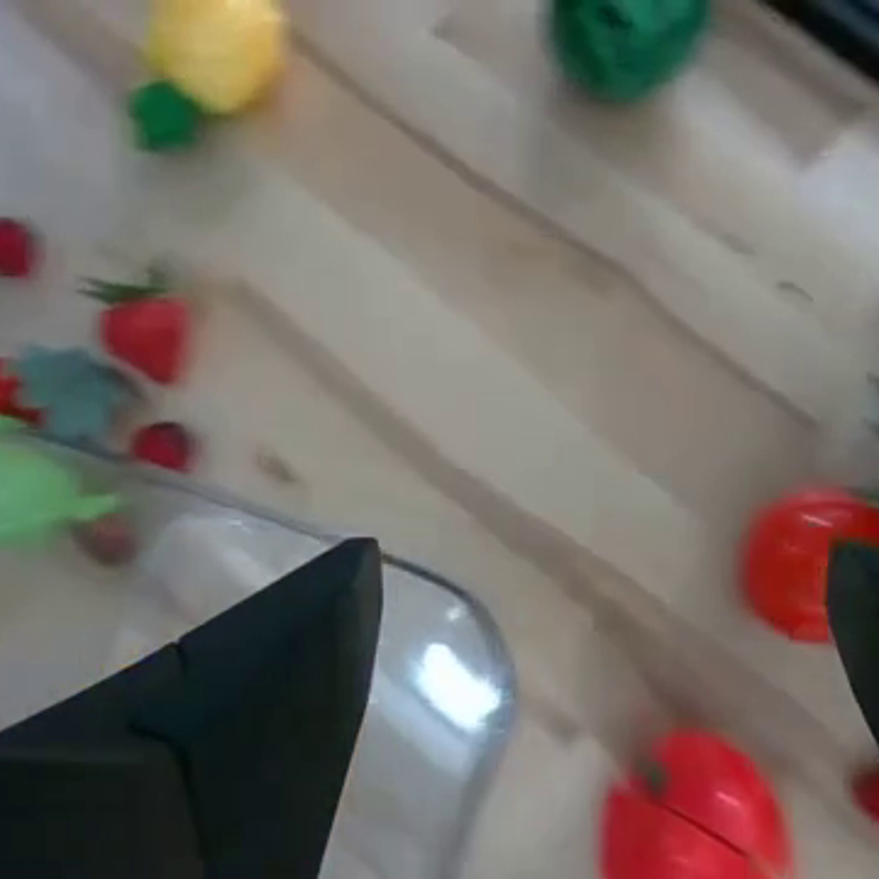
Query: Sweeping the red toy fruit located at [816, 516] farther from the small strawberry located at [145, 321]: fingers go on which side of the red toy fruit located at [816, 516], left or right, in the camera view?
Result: left
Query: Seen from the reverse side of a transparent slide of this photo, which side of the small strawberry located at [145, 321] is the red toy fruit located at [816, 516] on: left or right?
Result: left
